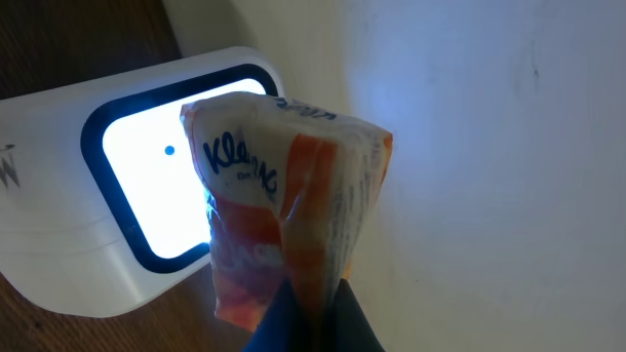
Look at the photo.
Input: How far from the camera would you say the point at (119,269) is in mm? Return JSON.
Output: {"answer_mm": 132}
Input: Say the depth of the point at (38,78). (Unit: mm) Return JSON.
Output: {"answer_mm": 158}
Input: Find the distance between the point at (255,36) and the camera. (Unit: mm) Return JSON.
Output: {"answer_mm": 204}
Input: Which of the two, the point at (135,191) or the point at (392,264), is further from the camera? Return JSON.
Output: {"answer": "point at (392,264)"}
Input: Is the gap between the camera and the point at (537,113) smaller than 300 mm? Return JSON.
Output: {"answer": true}
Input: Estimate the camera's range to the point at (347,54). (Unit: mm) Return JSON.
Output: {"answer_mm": 188}
